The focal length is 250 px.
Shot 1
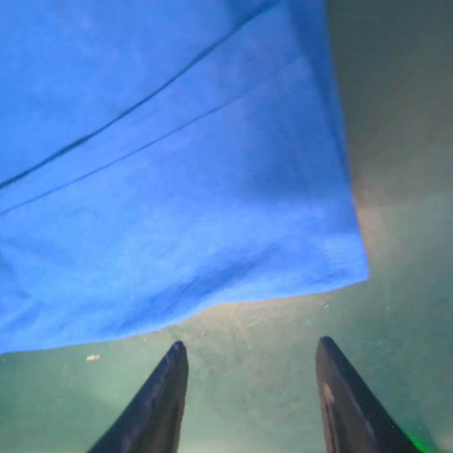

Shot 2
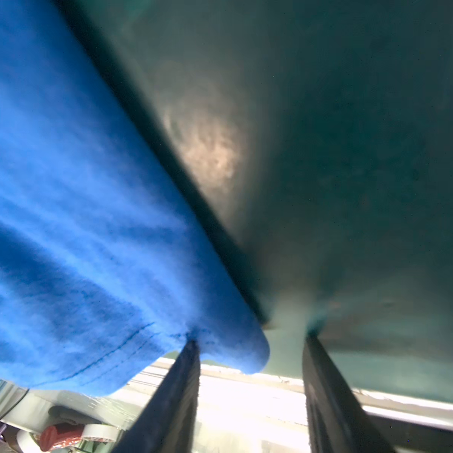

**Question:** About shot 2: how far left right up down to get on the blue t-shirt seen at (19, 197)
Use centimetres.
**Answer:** 5.2 left; 6.4 up

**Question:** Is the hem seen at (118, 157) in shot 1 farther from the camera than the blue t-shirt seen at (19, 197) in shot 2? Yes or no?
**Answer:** Yes

